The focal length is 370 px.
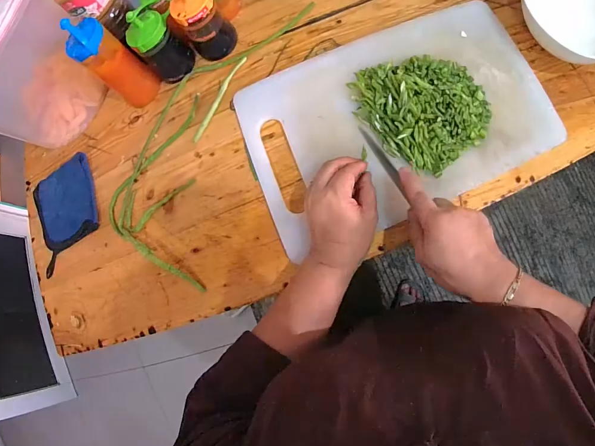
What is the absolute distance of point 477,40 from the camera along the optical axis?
1.364ft

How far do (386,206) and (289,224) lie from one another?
0.119 metres

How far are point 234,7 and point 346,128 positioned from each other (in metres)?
0.282

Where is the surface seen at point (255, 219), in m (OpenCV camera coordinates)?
(-0.054, -0.004, 0.478)

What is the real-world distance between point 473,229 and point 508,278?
62 millimetres

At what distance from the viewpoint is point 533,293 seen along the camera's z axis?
299mm

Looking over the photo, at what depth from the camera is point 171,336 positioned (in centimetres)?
126.0

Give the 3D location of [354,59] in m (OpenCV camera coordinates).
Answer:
(0.072, -0.218, 0.455)

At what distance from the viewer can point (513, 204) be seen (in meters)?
1.138

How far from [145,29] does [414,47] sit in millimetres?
370

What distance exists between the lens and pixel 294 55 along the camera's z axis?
490 millimetres

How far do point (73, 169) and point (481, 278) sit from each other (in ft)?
2.041

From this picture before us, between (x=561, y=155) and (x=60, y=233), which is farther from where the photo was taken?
(x=60, y=233)

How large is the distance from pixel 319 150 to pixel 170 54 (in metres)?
0.270

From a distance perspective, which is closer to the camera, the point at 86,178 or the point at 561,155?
the point at 561,155

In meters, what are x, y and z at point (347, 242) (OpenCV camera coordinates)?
(0.050, 0.020, 0.375)

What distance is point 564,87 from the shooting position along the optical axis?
15.54 inches

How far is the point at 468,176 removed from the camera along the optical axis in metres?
0.410

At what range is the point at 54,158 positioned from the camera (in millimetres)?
568

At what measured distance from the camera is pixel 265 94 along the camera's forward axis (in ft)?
1.588
